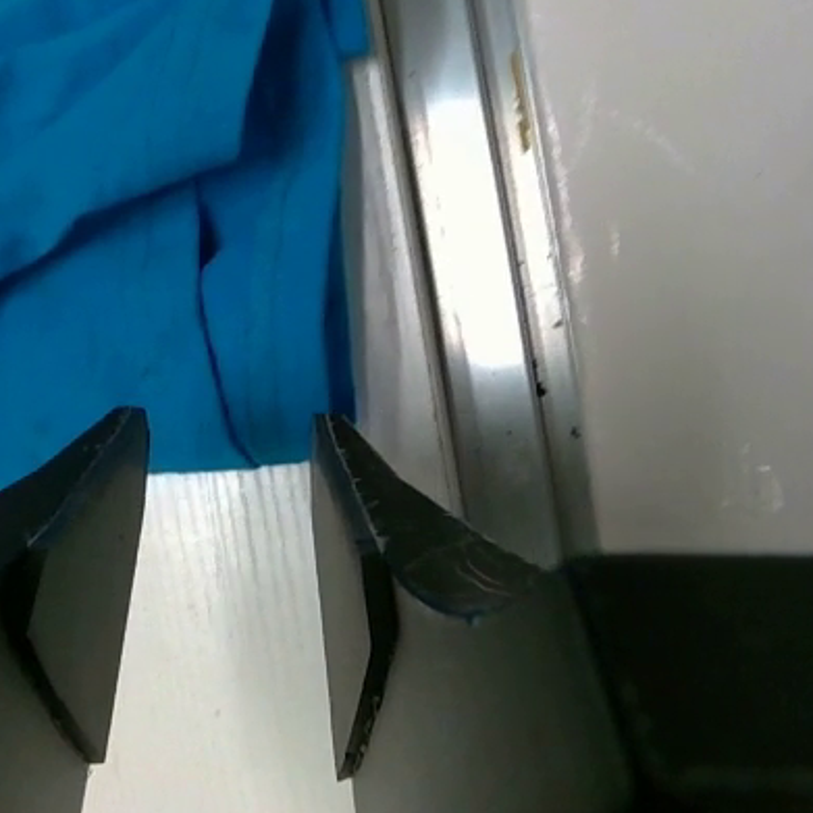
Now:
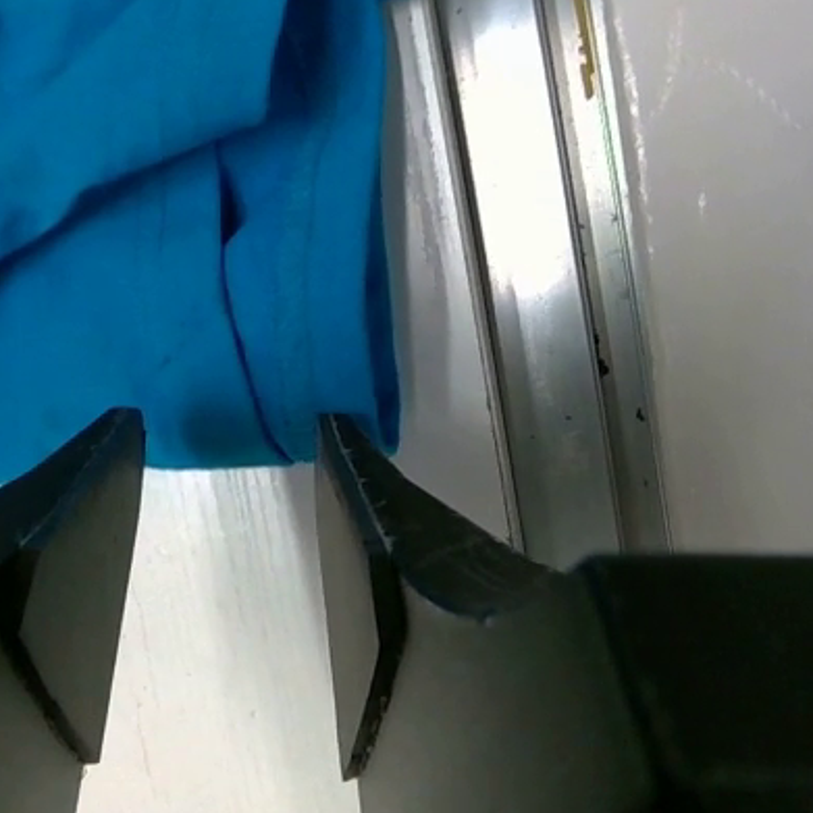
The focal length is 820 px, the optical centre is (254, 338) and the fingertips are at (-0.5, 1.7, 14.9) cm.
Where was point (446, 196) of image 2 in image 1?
[397, 230]
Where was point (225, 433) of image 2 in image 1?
[198, 439]
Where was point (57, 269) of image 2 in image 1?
[50, 291]
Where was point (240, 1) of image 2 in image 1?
[219, 55]
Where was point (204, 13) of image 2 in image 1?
[188, 65]
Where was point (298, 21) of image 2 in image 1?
[269, 77]
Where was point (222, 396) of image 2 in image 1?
[196, 404]
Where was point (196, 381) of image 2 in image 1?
[173, 390]
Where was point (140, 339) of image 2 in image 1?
[123, 353]
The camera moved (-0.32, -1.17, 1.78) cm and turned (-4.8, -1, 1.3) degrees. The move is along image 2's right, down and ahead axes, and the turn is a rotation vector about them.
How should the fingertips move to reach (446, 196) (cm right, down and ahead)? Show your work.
Same point in image 1: (397, 230)
Lens distortion: small
Without the rotation = (397, 230) rotated by (4.8, 1, -1.3) degrees = (411, 155)
Shift in y = 155 - 196 = -41 px
Pixels from centre = 155 - 338 = -183 px
Depth = (focal length · move down - pixels from centre · move ahead) / shift = (820 · (-1.17) - (-183) · 1.78) / (-41) = (-959.4 - (-325.74)) / (-41) = -633.66 / (-41) = 15.5 cm
Right of the camera = (x - centre x) · depth / focal length = (446 - 254) · 15.5 / 820 = 3.6 cm
Down from the camera = (y - centre y) · depth / focal length = (196 - 338) · 15.5 / 820 = -2.7 cm
From the fingertips = (right, down, depth) - fingertips = (3.6, -2.7, 15.5) - (-0.5, 1.7, 14.9) = (4.1, -4.4, 0.6) cm
Between the fingers? no
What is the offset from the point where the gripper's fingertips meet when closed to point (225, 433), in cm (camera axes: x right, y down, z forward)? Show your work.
Same point in image 1: (198, 439)
Lens distortion: small
Without the rotation = (198, 439) rotated by (4.8, 1, -1.3) degrees = (214, 371)
Shift in y = 371 - 433 = -62 px
Pixels from centre = 371 - 338 = 33 px
Depth = (focal length · move down - pixels from centre · move ahead) / shift = (820 · (-1.17) - 33 · 1.78) / (-62) = (-959.4 - 58.74) / (-62) = -1018.14 / (-62) = 16.4 cm
Right of the camera = (x - centre x) · depth / focal length = (225 - 254) · 16.4 / 820 = -0.6 cm
Down from the camera = (y - centre y) · depth / focal length = (433 - 338) · 16.4 / 820 = 1.9 cm
From the fingertips = (right, down, depth) - fingertips = (-0.6, 1.9, 16.4) - (-0.5, 1.7, 14.9) = (-0.1, 0.2, 1.5) cm
Between the fingers? maybe
